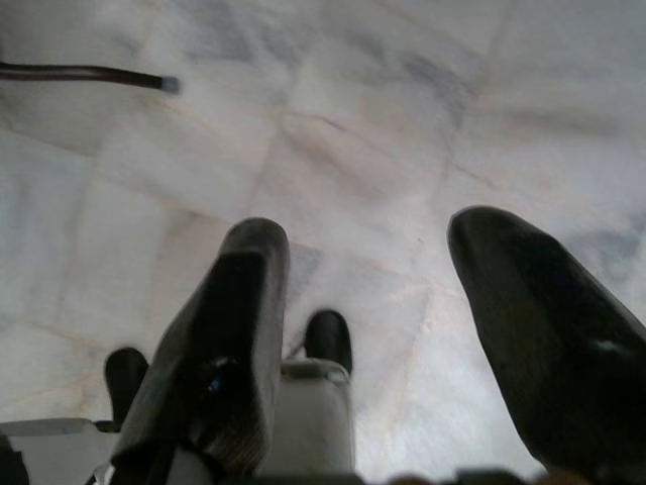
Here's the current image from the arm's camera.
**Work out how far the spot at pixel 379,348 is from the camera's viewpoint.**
roughly 24 inches

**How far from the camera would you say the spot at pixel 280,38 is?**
roughly 26 inches

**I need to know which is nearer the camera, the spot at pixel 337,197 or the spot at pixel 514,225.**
the spot at pixel 514,225

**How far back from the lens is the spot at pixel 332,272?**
roughly 25 inches

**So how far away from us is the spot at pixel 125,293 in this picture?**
roughly 25 inches

